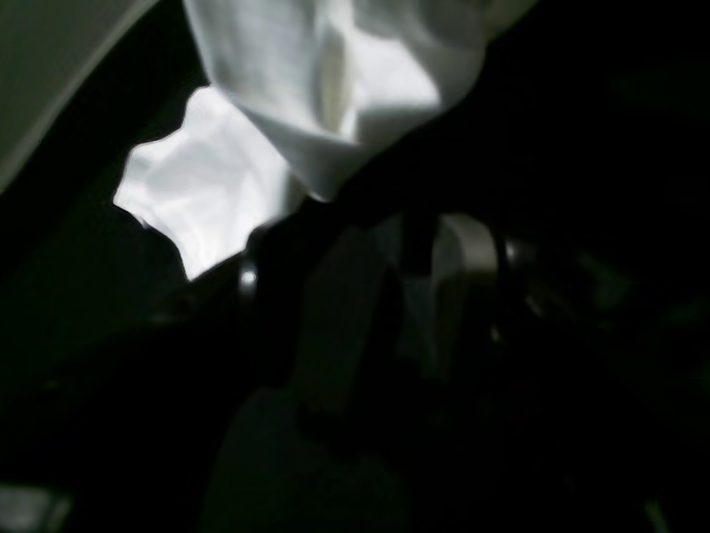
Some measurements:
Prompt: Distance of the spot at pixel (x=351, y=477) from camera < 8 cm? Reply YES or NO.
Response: NO

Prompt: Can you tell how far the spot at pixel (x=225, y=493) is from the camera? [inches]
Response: 9.0 in

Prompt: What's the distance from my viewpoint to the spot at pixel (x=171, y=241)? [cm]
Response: 32.6 cm

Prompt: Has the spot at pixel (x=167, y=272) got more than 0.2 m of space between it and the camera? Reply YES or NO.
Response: YES

